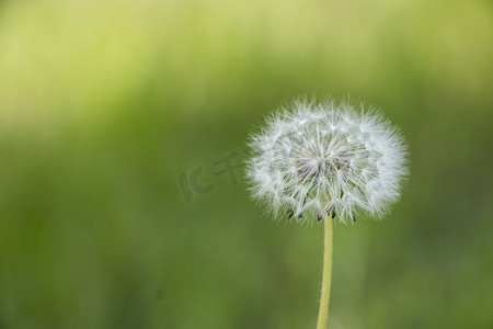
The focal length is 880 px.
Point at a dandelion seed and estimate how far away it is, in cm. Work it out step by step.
Location: (327, 161)
Endpoints: (249, 160), (404, 163)
Size in pixels = sqrt((404 - 249)**2 + (163 - 160)**2) = 155 px
Physical size ~ 4.4 cm
Distance = focal length * physical size / size in pixels = 880 * 4.4 / 155 = 25.0 cm
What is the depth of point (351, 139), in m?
0.250
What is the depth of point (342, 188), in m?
0.233
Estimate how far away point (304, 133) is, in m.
0.255
